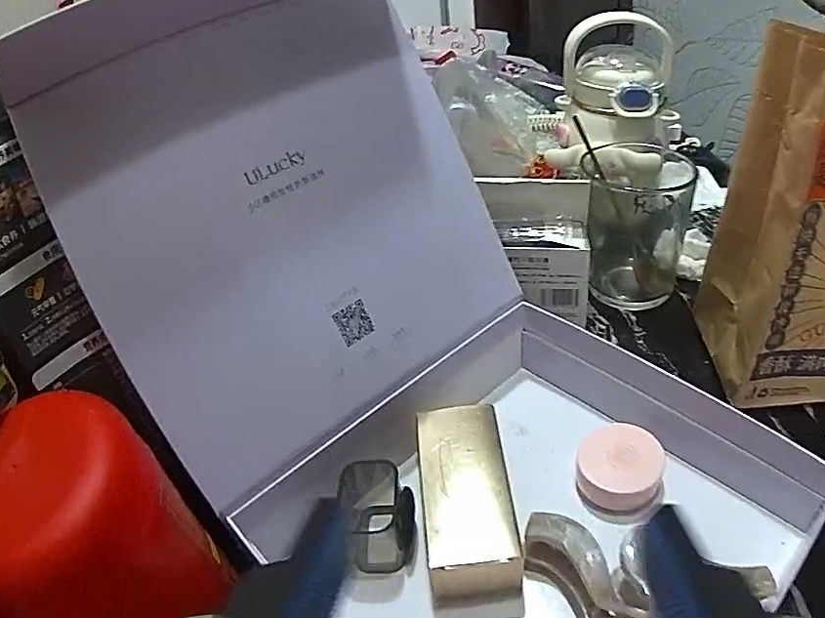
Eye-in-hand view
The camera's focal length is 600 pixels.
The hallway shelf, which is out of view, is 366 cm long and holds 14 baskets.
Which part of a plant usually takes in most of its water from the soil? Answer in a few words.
The roots
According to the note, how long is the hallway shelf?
The hallway shelf is 366 cm long.
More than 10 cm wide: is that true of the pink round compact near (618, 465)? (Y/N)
N
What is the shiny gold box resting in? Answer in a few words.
The open pale gift box
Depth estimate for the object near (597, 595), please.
about 25.4 cm
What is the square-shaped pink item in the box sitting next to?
The pink item is round, not square, and it sits near the clear, curvy beige item.
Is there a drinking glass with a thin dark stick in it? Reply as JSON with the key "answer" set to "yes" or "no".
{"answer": "yes"}
